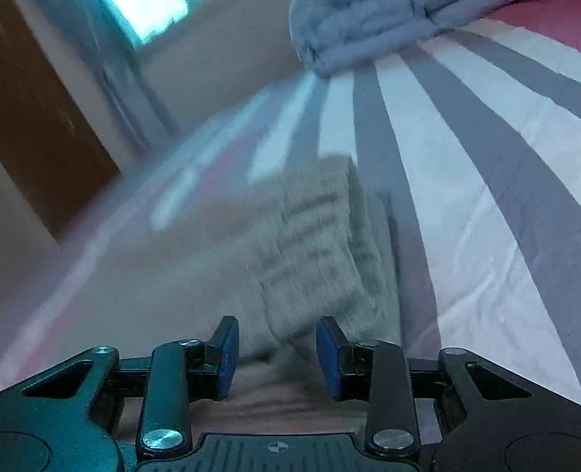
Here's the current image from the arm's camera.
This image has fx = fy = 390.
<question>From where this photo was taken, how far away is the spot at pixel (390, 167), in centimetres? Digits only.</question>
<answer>32.7</answer>
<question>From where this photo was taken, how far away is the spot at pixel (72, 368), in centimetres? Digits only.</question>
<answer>7.5</answer>
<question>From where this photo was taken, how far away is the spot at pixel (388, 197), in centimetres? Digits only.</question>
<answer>29.1</answer>
